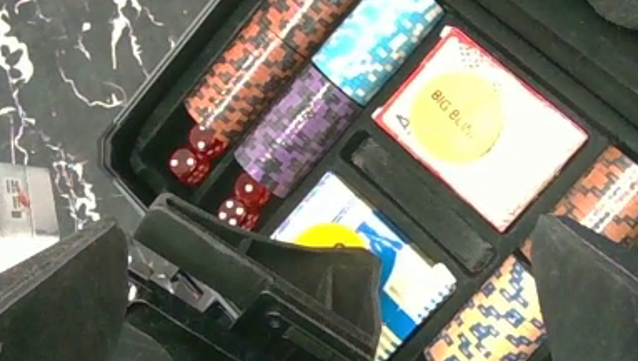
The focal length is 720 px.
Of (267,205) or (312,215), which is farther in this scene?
(267,205)

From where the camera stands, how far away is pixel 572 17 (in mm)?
330

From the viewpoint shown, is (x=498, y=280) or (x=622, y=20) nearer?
(x=622, y=20)

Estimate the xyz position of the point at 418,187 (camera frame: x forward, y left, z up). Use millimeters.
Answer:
(400, -56, -3)

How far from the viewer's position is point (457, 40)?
1.234 feet

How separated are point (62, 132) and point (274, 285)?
290 mm

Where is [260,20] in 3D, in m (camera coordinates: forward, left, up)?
(0.399, 0.032, 0.089)

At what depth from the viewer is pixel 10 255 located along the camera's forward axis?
0.831ft

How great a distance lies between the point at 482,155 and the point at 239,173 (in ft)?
0.470

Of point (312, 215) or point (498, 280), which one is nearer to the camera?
point (498, 280)

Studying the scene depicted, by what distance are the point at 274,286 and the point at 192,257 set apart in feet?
0.105

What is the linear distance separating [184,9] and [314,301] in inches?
10.57

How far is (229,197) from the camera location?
0.428 m

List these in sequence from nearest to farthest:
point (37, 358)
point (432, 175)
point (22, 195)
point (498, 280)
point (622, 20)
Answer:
point (37, 358), point (22, 195), point (622, 20), point (498, 280), point (432, 175)

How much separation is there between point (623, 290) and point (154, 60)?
412 mm

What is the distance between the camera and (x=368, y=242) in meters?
0.384

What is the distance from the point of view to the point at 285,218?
15.96 inches

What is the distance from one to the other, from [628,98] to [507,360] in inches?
5.33

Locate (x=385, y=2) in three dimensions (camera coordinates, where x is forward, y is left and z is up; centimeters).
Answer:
(37.4, -3.5, 9.4)

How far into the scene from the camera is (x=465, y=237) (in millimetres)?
384

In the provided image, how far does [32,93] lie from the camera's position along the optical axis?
0.505 m

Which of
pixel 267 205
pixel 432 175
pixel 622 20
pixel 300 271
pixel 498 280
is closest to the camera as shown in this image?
pixel 300 271

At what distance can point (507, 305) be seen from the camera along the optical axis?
1.133ft
